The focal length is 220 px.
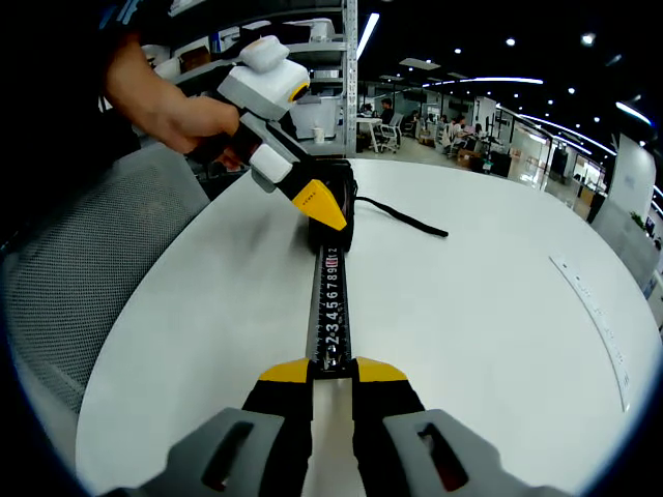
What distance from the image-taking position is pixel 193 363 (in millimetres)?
124

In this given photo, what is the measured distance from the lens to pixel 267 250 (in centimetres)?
23.6

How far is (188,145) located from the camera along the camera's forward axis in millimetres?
154

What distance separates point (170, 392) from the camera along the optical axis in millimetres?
101

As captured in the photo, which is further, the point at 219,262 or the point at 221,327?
the point at 219,262

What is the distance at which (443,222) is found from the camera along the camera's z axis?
28.9cm

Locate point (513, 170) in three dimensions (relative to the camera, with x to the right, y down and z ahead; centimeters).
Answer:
(390.8, -191.6, 336.1)

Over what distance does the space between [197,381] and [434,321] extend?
18.6 cm

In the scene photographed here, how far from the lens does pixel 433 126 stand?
4.462 m

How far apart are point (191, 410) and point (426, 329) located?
7.20 inches

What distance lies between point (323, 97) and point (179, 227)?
1064mm

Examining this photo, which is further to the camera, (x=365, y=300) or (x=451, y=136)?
(x=451, y=136)

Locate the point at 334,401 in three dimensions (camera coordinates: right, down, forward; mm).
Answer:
(-1, 88, 113)

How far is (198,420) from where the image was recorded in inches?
3.58

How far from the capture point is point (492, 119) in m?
3.438

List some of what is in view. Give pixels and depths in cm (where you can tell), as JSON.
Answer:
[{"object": "black tape measure case", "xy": [332, 237], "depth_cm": 20.9}, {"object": "white power strip", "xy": [596, 307]}, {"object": "dark blade", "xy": [332, 312], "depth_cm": 15.1}, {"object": "grey mesh chair", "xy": [115, 269]}]

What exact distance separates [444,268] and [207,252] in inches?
10.63

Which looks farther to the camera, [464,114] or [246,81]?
[464,114]
